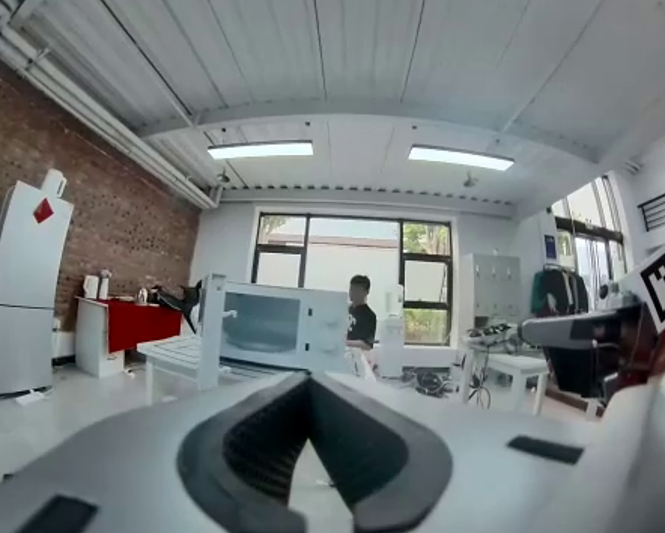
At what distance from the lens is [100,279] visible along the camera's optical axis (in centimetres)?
173.6

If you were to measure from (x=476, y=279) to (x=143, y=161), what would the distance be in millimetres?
4741

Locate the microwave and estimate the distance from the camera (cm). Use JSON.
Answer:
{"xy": [273, 325], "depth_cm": 66.3}

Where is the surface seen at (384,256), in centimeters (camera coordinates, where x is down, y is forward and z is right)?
(-16.5, 384.7, 88.4)

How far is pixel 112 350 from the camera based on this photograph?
1.487 metres

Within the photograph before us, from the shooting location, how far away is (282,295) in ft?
2.144

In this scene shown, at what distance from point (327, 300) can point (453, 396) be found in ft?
8.175

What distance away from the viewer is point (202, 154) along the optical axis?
2.623 m

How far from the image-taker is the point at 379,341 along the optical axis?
10.389 ft

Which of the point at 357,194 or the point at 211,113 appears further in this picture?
the point at 357,194

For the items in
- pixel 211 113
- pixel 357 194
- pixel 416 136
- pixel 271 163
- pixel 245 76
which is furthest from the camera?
pixel 357 194

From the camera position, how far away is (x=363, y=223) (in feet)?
12.965

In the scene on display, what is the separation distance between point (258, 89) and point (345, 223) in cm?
257.0

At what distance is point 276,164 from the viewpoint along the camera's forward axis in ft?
9.810

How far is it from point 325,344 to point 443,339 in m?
3.694

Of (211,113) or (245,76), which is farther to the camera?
(211,113)

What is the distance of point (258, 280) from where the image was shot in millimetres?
3796

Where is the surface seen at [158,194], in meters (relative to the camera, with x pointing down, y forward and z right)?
(-1.039, 2.614, -2.461)
